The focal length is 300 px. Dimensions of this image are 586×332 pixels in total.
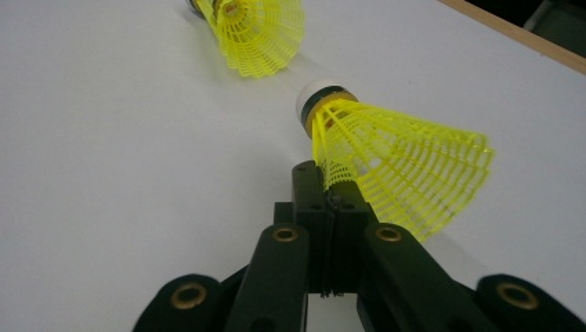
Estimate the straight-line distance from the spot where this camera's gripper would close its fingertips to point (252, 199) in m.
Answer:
0.054

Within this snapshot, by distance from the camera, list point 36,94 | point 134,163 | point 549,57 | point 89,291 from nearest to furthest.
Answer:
point 89,291
point 134,163
point 36,94
point 549,57

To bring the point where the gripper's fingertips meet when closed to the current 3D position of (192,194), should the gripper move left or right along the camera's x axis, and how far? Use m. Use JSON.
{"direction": "left", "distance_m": 0.060}

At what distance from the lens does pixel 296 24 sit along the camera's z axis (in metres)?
0.219

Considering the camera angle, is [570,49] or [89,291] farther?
[570,49]

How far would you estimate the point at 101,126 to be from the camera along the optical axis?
17.2 cm

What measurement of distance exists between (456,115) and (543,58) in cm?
16.5

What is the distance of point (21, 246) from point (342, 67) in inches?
8.80

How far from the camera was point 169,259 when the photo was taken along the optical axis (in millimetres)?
132

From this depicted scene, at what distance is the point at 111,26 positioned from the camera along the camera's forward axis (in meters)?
0.232

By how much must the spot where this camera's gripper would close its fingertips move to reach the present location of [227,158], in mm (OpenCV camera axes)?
(-46, -11, 58)

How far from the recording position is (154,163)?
0.530ft

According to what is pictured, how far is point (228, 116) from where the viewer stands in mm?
191

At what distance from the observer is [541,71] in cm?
28.3

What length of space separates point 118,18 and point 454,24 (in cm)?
32.4

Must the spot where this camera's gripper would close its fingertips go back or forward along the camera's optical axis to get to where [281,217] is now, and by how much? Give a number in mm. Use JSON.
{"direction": "back", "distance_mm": 26}

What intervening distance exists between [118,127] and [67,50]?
0.293 feet

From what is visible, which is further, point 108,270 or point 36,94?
point 36,94

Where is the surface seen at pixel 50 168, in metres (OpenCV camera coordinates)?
(-0.123, 0.001, 0.152)

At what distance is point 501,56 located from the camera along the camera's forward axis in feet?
0.955

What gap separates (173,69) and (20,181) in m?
0.112

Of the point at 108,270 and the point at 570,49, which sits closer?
the point at 108,270

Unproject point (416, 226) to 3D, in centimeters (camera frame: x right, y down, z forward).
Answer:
(5.6, 2.7, 13.5)

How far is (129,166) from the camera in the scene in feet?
0.521

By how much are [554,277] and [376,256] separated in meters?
0.153

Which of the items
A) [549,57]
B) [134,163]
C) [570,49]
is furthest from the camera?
[570,49]

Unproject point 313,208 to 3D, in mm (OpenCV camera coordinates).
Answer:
(5, 11, 80)
